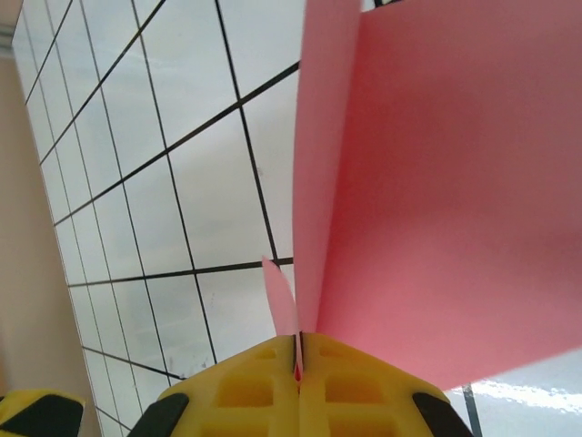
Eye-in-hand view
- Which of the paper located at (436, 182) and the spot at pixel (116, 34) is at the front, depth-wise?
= paper located at (436, 182)
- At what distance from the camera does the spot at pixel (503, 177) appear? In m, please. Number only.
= 0.128
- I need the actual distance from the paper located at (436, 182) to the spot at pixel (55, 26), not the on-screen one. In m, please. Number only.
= 0.490
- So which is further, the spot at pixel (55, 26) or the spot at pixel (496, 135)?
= spot at pixel (55, 26)
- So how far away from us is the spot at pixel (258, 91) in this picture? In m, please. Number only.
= 0.208
